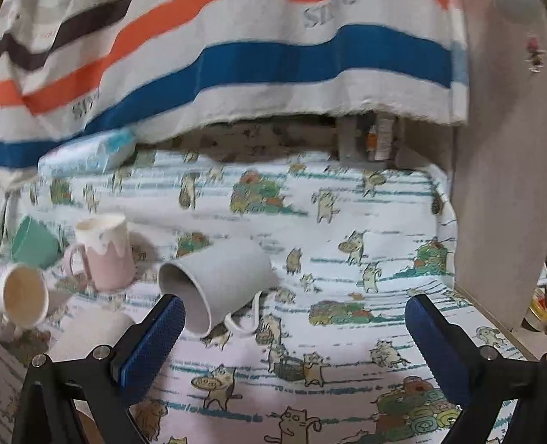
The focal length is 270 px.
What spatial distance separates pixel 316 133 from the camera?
0.500 metres

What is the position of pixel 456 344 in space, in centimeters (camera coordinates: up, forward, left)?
(-4.0, 6.4, -5.8)

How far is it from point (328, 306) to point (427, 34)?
1.266ft

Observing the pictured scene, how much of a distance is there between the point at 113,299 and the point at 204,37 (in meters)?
0.377

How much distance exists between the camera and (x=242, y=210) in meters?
0.376

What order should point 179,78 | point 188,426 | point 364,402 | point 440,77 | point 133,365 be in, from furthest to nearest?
point 179,78, point 440,77, point 364,402, point 188,426, point 133,365

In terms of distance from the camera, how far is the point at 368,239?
38.2 cm

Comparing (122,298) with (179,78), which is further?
(179,78)

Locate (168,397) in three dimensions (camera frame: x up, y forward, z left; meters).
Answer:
(-0.143, 0.169, 0.089)

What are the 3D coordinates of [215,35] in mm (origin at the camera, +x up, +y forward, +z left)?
(251, 287, 84)

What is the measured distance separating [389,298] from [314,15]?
0.435m

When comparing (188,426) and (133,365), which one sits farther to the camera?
(188,426)

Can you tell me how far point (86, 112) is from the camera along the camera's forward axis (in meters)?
0.445

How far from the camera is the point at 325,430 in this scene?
0.146m

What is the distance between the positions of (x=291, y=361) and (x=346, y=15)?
0.396 meters

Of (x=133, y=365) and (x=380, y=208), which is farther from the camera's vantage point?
(x=380, y=208)

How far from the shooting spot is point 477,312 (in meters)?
0.251

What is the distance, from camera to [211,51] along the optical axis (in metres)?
0.295

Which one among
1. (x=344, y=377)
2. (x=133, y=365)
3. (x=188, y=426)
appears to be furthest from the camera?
(x=344, y=377)

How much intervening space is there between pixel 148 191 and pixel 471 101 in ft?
1.647

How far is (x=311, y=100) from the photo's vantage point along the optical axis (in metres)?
0.360

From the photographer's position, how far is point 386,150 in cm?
34.7

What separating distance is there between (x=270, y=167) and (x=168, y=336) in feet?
1.004
